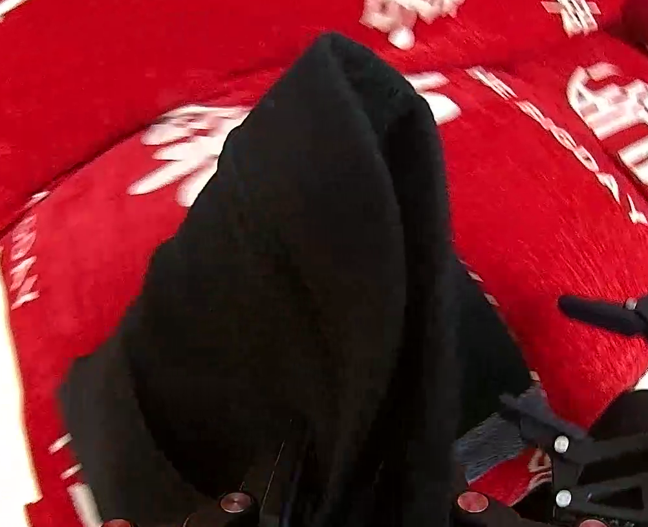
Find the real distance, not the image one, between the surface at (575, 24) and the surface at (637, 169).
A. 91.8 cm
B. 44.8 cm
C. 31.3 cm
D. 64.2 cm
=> C
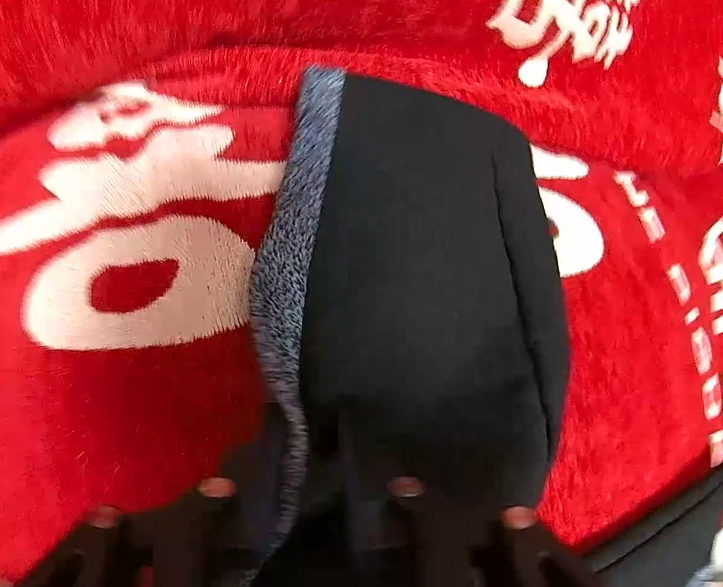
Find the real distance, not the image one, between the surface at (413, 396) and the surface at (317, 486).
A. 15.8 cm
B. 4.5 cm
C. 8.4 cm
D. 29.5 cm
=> B
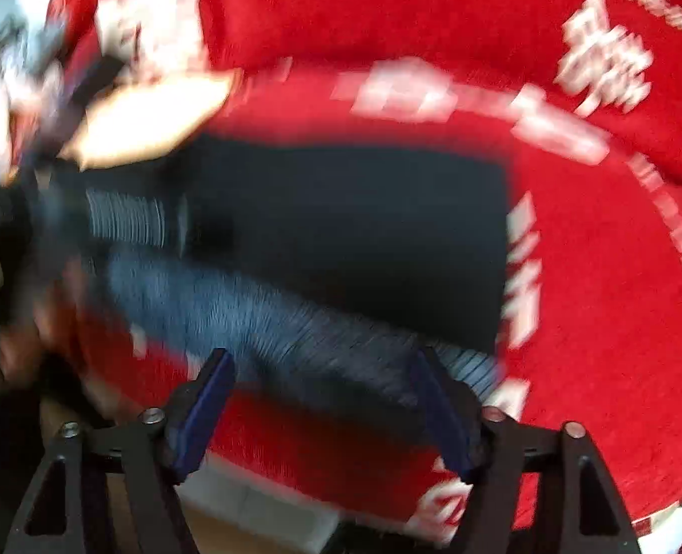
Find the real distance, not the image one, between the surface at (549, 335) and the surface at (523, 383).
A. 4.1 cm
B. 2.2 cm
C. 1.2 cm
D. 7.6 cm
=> A
